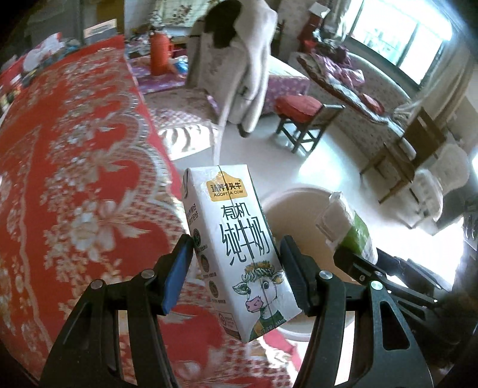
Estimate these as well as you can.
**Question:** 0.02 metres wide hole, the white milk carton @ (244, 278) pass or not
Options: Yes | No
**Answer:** No

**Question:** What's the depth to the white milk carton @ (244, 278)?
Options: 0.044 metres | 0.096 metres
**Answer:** 0.096 metres

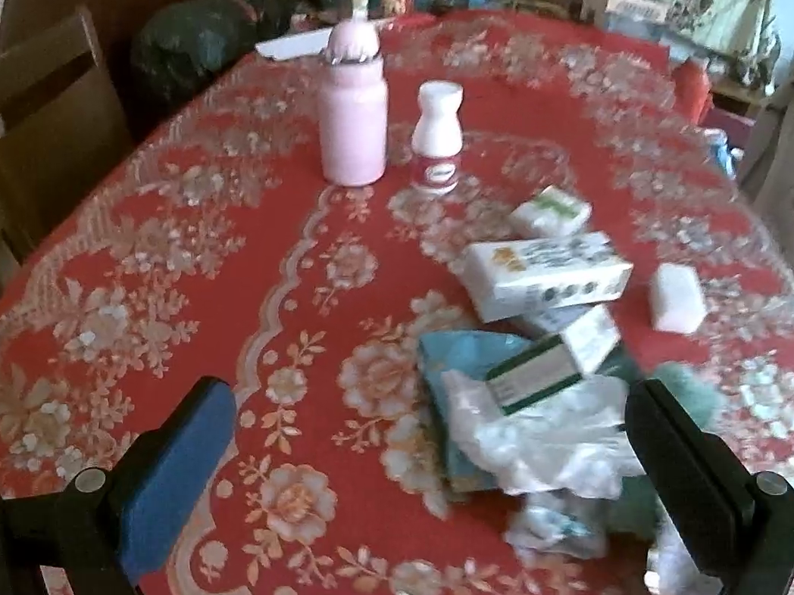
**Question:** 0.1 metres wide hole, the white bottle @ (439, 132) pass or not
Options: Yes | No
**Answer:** Yes

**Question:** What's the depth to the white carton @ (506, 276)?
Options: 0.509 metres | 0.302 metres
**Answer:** 0.302 metres

